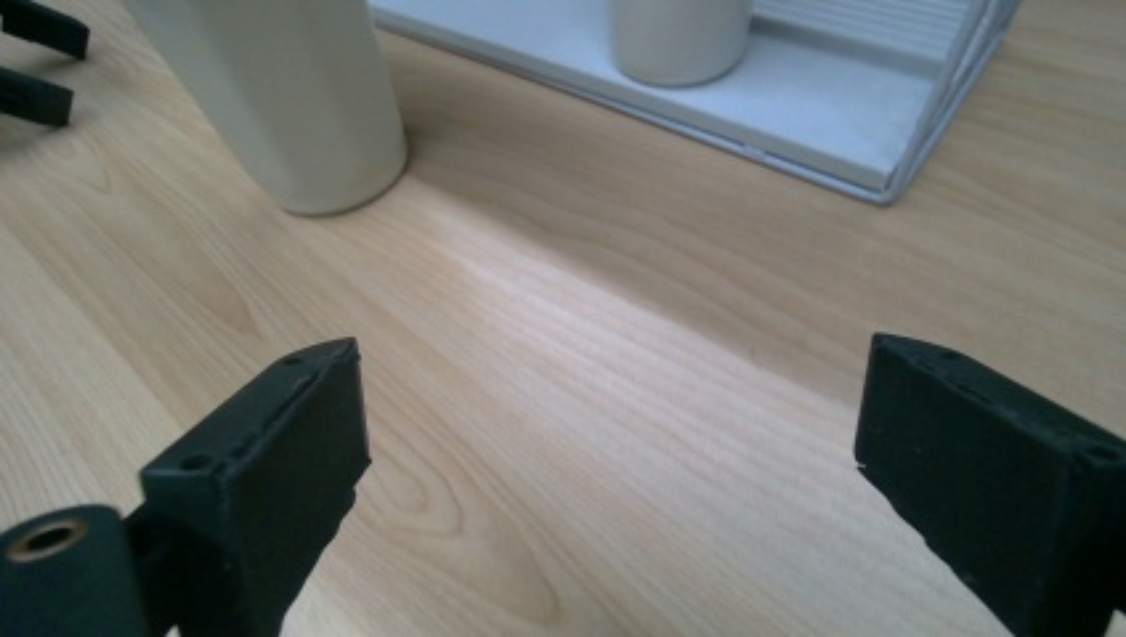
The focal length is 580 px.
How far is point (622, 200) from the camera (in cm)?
24.7
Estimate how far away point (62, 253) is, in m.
0.259
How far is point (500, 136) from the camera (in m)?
0.281
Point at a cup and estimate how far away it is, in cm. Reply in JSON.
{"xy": [678, 38], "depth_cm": 24.4}
